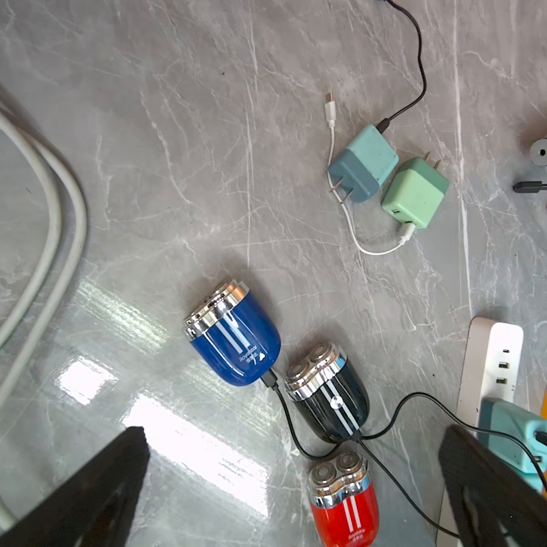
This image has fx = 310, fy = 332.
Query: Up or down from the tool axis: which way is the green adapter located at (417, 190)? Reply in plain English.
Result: In the tool frame, pointing straight at the green adapter located at (417, 190) requires the gripper to move up.
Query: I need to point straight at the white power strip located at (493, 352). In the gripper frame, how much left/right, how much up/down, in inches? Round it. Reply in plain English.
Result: The sideways and vertical offset from the gripper's axis to the white power strip located at (493, 352) is 7 in to the right and 4 in down.
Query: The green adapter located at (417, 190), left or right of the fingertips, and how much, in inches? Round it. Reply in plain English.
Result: For the fingers to line up with the green adapter located at (417, 190), the hand should shift 4 in to the right.
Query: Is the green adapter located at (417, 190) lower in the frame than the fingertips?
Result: No.
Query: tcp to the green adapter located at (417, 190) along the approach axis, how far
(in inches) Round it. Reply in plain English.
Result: Along where the gripper points, the separation between its tips and the green adapter located at (417, 190) is 8 in.
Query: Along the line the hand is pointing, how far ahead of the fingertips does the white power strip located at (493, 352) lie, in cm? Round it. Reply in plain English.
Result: Ignoring sideways offset, the white power strip located at (493, 352) is ahead of the fingertips along the approach axis by 16 cm.
